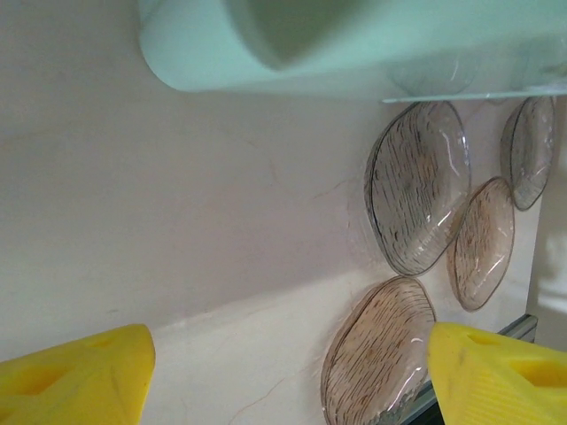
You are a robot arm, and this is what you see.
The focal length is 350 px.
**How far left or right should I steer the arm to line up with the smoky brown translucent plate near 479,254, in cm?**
21.3cm right.

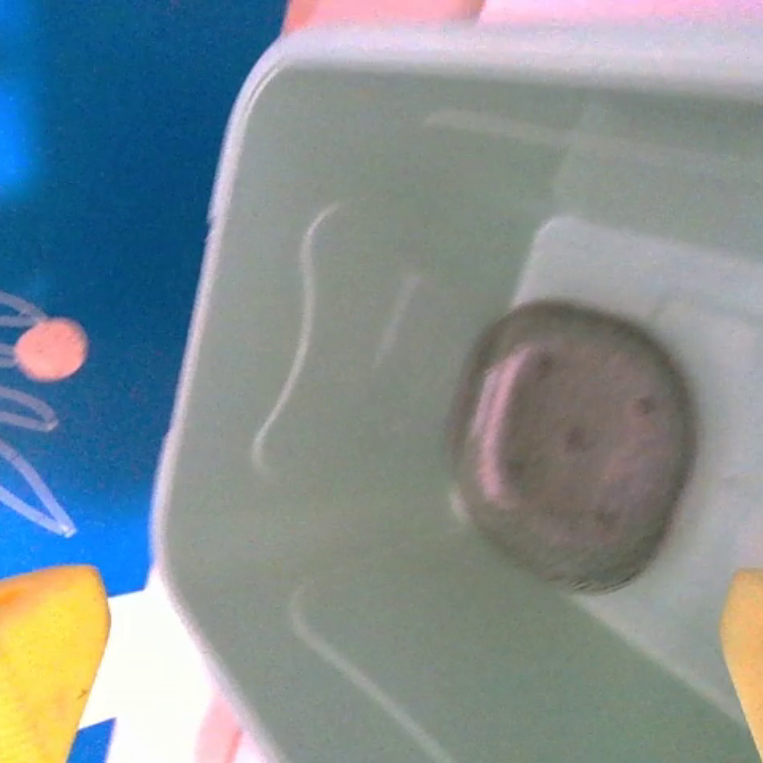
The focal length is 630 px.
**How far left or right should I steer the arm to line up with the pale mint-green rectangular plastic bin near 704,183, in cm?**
14.2cm right.

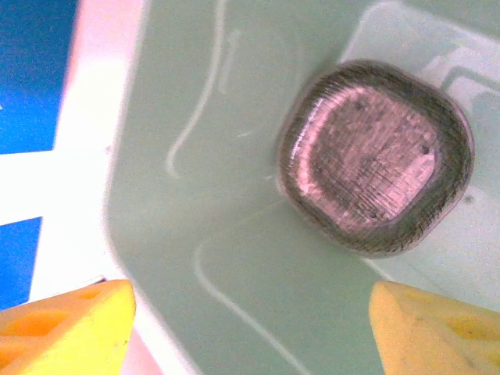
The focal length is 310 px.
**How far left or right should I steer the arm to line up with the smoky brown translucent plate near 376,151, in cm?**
10.2cm right.

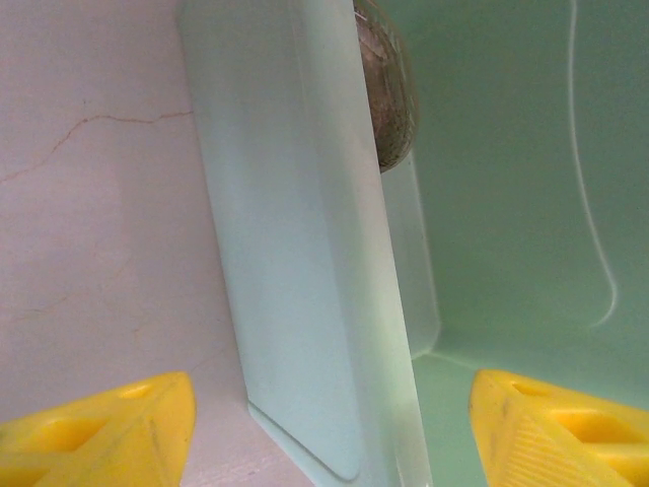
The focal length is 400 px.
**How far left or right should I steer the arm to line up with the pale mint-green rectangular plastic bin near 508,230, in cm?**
14.7cm right.

